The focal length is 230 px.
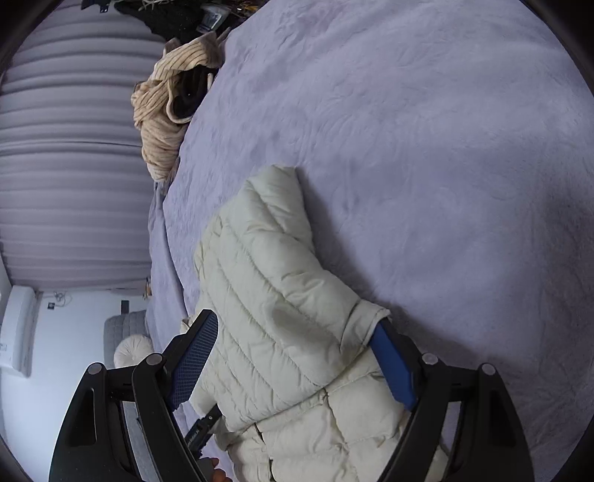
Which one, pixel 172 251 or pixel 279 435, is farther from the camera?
pixel 172 251

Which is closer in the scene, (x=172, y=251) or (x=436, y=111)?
(x=436, y=111)

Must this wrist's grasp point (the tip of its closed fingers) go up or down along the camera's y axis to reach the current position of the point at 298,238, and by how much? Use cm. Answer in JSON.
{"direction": "up", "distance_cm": 4.6}

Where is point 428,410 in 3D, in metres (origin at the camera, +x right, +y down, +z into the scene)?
(0.041, 0.047, 0.046)

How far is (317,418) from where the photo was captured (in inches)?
4.86

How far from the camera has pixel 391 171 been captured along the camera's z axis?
108mm

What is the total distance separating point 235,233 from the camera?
0.179 m

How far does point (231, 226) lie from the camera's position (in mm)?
186

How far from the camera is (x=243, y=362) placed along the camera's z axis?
0.176m

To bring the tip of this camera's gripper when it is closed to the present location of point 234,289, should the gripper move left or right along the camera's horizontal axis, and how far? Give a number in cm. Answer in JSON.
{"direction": "left", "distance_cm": 4.7}

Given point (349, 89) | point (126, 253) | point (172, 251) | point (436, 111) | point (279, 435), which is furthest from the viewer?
point (126, 253)

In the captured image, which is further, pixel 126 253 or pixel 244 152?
pixel 126 253

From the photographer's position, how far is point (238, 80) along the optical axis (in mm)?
288

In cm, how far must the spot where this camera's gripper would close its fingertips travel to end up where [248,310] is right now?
4.8

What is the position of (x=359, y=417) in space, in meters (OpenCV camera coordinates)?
(0.038, 0.092, 0.098)

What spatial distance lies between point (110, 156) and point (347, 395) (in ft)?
6.110

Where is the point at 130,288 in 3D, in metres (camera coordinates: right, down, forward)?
(-1.798, 0.399, 2.087)

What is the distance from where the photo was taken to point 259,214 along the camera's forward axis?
0.515ft

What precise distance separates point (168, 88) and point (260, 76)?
1.655 ft

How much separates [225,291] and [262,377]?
81mm

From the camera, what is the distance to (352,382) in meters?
0.107

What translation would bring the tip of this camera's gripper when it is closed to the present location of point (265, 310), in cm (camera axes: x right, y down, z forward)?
(-1.7, 0.0, 1.2)

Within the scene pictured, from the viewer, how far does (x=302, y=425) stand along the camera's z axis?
0.134 m

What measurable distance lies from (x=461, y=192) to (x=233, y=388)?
0.243m

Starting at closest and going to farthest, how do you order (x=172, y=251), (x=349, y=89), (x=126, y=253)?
(x=349, y=89) → (x=172, y=251) → (x=126, y=253)

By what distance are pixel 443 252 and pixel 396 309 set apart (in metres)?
0.038

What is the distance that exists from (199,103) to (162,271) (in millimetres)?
593
